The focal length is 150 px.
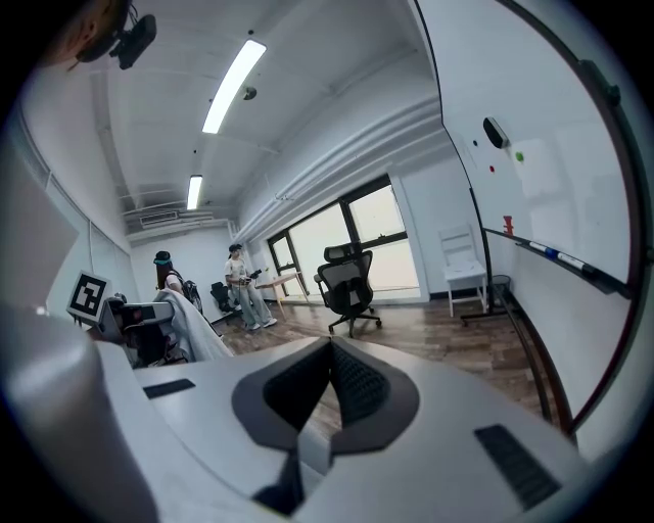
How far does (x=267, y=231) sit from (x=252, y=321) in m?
2.13

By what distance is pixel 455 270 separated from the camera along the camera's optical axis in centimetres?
131.1

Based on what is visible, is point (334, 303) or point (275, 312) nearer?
point (334, 303)

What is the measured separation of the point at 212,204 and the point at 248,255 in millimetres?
1823

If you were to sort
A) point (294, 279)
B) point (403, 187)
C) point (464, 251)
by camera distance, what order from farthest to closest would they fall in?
1. point (294, 279)
2. point (403, 187)
3. point (464, 251)

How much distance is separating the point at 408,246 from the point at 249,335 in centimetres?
293.3

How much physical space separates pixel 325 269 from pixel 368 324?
984mm

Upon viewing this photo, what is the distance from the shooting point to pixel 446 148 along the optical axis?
47.44 inches

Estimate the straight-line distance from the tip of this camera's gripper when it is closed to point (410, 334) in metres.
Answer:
1.57

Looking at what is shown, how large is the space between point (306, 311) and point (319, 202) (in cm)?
201.5

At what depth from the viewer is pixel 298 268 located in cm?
366.2

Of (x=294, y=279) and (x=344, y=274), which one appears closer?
(x=344, y=274)

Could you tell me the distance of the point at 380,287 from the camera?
8.179ft

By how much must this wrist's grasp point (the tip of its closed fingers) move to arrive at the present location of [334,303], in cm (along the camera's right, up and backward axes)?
(6.0, -37.5, -141.8)

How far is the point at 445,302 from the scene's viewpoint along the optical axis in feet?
5.09

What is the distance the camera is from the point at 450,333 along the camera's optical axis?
3.536 ft

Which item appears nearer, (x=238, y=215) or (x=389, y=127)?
(x=389, y=127)

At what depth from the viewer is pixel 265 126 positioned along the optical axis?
6.530 ft

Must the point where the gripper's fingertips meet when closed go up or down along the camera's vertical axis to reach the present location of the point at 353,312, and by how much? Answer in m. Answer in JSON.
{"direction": "down", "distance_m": 0.464}

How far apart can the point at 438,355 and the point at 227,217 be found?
5.38m

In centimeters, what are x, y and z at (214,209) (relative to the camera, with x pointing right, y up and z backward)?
(-331.0, 148.8, -370.3)

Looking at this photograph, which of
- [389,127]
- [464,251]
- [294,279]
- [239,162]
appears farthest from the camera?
[294,279]

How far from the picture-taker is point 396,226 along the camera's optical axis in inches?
81.87

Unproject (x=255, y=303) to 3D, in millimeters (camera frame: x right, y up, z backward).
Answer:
(-1325, -764, -2579)

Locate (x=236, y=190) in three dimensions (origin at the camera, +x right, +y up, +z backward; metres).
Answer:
(-2.503, 1.922, -3.578)

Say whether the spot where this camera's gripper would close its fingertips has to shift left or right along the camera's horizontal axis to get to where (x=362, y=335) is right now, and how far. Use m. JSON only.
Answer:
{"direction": "right", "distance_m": 0.367}

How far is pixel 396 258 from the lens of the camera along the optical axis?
2.20 meters
